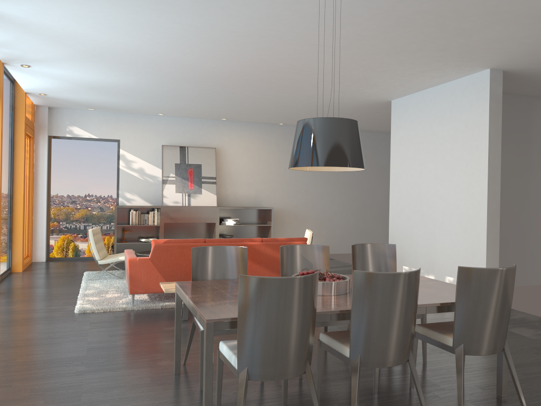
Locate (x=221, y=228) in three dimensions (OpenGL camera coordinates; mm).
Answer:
(-1128, -667, -10701)

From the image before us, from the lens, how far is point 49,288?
680 cm

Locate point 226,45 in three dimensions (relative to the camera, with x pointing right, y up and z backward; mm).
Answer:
(-509, 1786, -5466)

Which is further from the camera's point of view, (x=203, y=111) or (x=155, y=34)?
(x=203, y=111)

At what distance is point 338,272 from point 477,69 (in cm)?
431

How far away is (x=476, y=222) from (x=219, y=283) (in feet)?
13.9

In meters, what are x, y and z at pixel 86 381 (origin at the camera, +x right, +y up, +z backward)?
(-1.36, -1.35, -3.45)

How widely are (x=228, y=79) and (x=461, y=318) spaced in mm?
5087

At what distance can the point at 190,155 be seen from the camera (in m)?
10.4

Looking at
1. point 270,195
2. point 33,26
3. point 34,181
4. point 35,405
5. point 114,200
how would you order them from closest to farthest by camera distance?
point 35,405 < point 33,26 < point 34,181 < point 114,200 < point 270,195

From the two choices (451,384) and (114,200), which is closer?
(451,384)

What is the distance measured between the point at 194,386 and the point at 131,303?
8.77 feet

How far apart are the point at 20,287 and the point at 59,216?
3.17m

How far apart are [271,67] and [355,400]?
4.71 m

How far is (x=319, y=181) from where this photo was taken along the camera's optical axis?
1169cm

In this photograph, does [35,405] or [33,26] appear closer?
[35,405]

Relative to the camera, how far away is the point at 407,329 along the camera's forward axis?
2.82 m

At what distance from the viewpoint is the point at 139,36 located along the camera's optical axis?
5.20m

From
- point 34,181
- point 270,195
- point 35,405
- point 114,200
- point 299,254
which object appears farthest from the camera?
point 270,195

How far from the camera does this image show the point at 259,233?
36.1 feet

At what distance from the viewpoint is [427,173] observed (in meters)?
7.36

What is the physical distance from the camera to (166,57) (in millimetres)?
5970

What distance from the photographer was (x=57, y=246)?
977 cm
